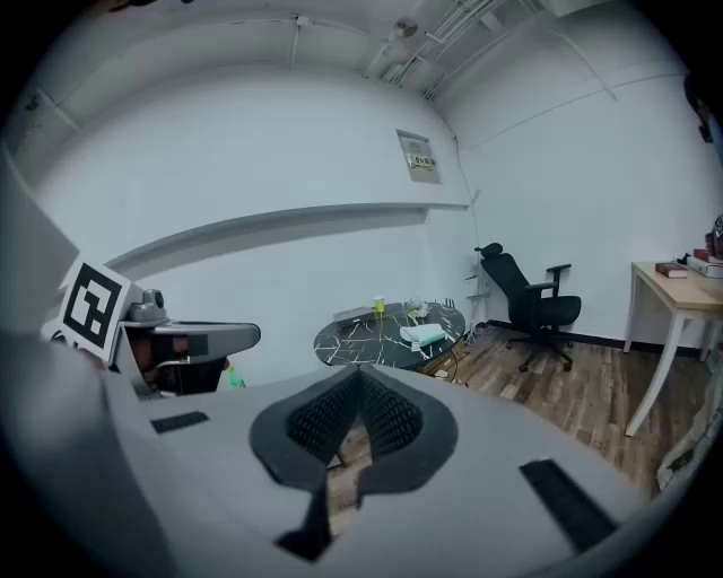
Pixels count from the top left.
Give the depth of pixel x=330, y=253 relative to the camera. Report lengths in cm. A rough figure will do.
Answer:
Roughly 118 centimetres.
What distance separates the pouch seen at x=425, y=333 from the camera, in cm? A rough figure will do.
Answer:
Around 61 centimetres.
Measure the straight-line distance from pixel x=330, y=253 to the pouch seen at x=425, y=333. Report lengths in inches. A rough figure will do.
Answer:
Just about 33 inches.
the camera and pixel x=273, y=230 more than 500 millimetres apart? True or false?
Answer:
true
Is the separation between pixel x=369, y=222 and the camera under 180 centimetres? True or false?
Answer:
true
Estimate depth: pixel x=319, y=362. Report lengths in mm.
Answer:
It's 1157 millimetres away.
